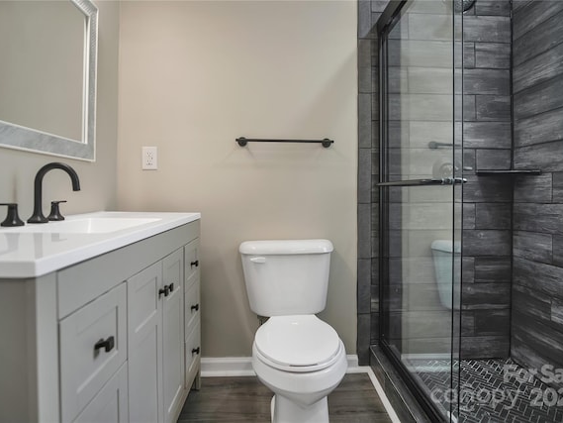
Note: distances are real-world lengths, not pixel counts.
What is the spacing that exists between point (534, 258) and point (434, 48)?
1.31 m

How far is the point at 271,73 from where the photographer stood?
69.4 inches

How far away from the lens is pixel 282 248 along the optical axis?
1.58 metres

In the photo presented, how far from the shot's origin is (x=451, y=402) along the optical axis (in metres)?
1.12

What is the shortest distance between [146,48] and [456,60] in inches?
63.5

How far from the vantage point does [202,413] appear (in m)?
1.47

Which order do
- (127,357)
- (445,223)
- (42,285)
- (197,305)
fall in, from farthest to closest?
(197,305)
(445,223)
(127,357)
(42,285)

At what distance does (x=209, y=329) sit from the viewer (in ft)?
5.89

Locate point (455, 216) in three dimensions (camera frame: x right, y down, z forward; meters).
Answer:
(0.63, 0.02, 1.08)

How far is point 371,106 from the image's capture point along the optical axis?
1.77 meters

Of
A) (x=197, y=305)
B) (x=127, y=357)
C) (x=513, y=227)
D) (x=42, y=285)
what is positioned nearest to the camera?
(x=42, y=285)

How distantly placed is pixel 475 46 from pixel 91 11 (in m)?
2.14

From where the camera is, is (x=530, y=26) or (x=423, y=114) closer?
(x=423, y=114)

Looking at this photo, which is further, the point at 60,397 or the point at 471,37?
the point at 471,37

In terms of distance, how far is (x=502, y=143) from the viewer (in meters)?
1.82

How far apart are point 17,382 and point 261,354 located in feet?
2.71

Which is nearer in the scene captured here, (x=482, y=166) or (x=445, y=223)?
(x=445, y=223)

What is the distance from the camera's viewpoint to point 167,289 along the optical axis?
3.70ft

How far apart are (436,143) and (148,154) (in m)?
1.51

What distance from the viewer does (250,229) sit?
1778 millimetres

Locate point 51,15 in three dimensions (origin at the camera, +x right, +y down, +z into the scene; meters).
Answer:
(-0.96, -0.82, 1.29)

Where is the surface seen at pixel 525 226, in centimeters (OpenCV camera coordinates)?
(144, 9, 173)

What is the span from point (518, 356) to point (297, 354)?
1.52m
